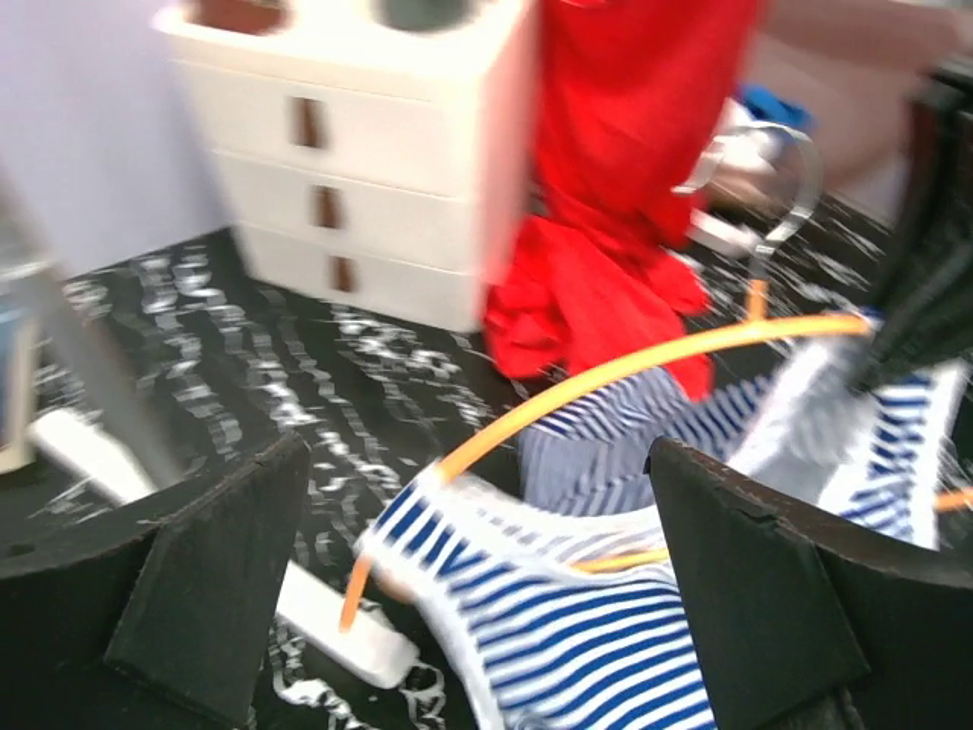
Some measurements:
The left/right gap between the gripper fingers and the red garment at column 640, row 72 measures 4.6 inches right.
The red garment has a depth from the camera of 17.8 inches.
